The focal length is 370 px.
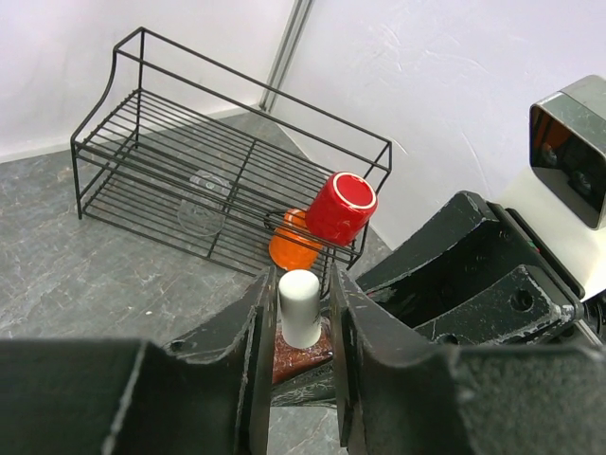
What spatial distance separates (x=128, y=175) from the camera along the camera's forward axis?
65.1 centimetres

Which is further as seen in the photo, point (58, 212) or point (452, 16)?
point (452, 16)

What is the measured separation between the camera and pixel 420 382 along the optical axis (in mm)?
40

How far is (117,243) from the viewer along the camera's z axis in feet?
1.958

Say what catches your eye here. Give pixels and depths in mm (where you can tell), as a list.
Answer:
- orange cup (294, 245)
- red cup (341, 207): 522 mm
- clear glass (202, 203)

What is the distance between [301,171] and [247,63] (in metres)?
0.277

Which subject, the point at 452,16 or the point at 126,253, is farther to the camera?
the point at 452,16

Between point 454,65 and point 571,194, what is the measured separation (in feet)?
1.976

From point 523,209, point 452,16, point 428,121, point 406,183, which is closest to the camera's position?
point 523,209

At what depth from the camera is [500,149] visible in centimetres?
65.4

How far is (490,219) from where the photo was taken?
0.154 meters

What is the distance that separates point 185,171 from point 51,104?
241 millimetres

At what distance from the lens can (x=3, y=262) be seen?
0.516m

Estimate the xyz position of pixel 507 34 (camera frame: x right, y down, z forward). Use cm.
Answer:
(31.6, -30.9, 58.5)

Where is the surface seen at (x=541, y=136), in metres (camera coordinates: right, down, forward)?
(0.090, -0.036, 0.142)

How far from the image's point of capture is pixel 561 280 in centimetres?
13.6

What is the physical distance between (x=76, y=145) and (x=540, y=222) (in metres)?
0.533

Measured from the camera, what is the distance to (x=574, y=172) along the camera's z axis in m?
0.137
